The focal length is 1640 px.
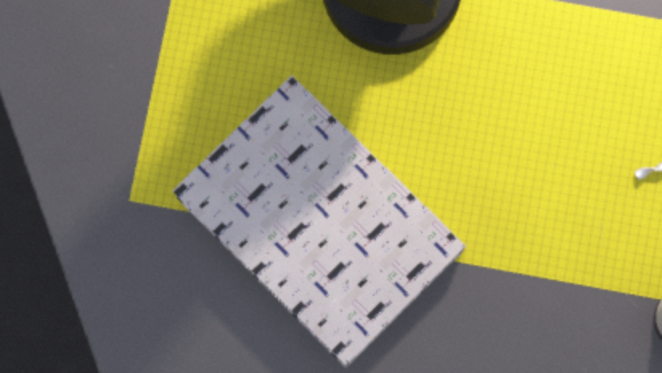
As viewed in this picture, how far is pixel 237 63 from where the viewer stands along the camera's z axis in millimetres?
1596

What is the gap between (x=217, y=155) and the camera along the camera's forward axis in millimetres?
1547

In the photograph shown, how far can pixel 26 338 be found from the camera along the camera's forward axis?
2389 mm

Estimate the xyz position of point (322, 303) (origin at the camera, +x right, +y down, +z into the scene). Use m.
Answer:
(-0.008, 0.108, 1.520)

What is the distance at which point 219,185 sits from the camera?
154.2 centimetres

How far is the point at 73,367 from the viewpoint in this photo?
7.811 ft

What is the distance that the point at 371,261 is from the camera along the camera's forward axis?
152.7cm

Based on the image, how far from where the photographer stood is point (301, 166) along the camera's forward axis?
5.069 ft

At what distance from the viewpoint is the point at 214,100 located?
1.59 metres

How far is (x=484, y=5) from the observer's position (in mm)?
1605

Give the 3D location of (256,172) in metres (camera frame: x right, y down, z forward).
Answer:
(-0.070, -0.013, 1.544)
